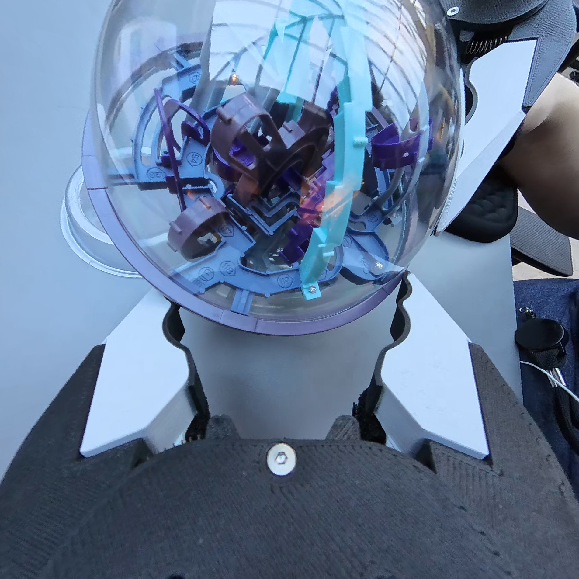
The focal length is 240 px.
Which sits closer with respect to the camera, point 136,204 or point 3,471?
point 136,204

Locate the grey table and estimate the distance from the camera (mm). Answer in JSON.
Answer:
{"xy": [35, 155], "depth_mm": 189}

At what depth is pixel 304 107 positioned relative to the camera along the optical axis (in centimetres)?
7.7

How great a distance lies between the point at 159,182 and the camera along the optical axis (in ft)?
0.29

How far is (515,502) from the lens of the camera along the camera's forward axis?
0.05 m

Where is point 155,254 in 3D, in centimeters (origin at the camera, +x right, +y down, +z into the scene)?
(-5.2, -1.4, 9.4)

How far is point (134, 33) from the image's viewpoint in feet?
0.26

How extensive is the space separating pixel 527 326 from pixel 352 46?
0.873ft

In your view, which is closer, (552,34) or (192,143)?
(192,143)

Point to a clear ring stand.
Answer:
(76, 224)

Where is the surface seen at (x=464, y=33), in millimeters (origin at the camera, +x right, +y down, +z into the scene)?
(96, -140, 134)

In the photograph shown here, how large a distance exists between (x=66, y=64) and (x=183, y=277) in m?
0.28

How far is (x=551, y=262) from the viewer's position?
1.324 ft

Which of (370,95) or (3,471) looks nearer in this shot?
(370,95)

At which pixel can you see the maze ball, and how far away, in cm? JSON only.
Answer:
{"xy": [275, 148], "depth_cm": 8.0}

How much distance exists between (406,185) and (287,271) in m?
0.06

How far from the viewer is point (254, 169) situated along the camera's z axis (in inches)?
3.22

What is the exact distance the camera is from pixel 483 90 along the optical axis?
12.2 centimetres

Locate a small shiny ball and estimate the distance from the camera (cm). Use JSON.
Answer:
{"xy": [378, 265], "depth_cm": 10.4}

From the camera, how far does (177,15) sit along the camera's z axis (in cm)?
7.7

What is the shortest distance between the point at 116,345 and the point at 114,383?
1.7 centimetres
